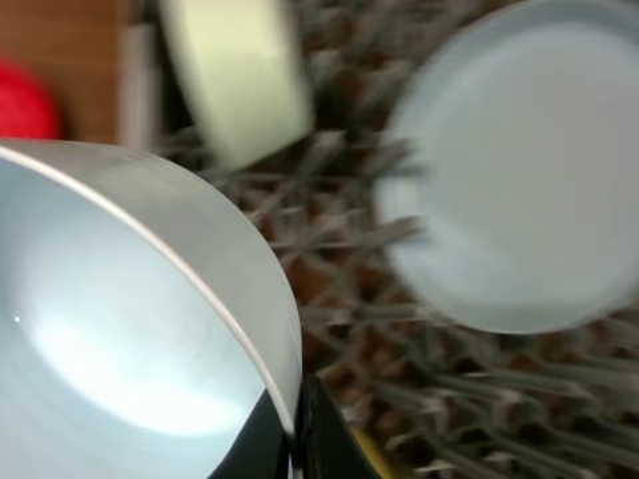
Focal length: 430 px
whats closer to the camera point (471, 407) or point (92, 298)
point (92, 298)
camera to point (513, 21) distance pls
Measure in centimeters.
25.9 cm
How far from the camera would you say point (155, 293) is (centimeters)?
12.9 cm
Which is closer: point (386, 426), point (292, 395)?
point (292, 395)
How far off is point (426, 221) from whoever took this picture (centimeters)?
31.9 cm
how far apart point (386, 426) and point (426, 221)
Measure in centimeters.
15.7 cm
